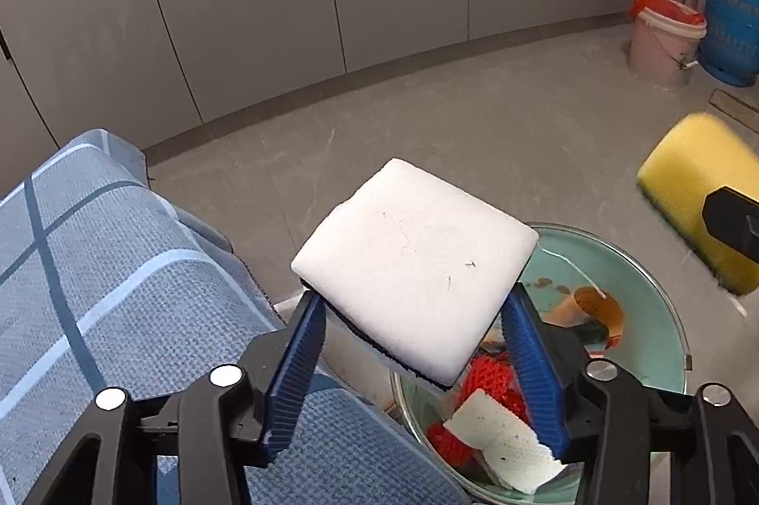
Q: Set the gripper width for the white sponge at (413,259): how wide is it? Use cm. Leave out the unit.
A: 5.6
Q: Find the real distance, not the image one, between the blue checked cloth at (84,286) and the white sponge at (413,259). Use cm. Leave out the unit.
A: 20.3
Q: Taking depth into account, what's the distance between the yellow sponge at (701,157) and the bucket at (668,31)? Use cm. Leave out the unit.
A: 120.4
